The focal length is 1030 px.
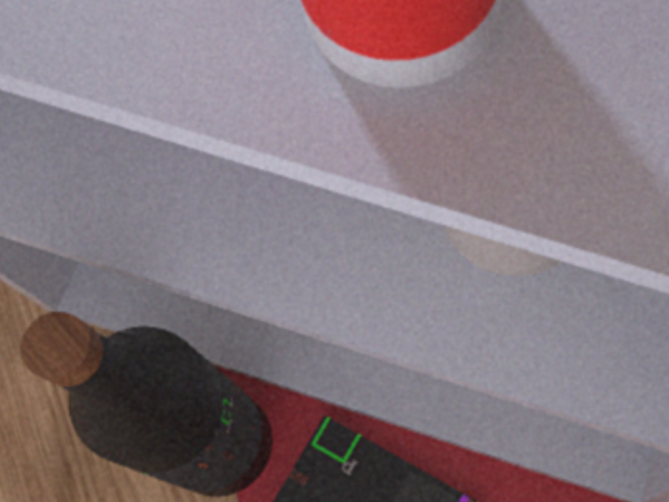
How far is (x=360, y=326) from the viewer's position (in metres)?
0.506

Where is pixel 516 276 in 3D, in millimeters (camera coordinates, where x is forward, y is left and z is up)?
(503, -90, -12)

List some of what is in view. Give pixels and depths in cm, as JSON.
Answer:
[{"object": "bottle", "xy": [152, 404], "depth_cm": 53.0}]

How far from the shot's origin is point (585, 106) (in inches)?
11.02

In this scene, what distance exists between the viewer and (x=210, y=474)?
64.0 centimetres

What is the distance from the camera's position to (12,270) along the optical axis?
703 mm

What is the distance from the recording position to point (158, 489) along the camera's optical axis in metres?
0.741

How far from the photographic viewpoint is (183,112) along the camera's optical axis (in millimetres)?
295

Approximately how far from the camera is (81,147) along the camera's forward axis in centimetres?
55.6

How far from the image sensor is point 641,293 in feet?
1.615

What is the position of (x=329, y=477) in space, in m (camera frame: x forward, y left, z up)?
(0.709, 0.003, -0.156)
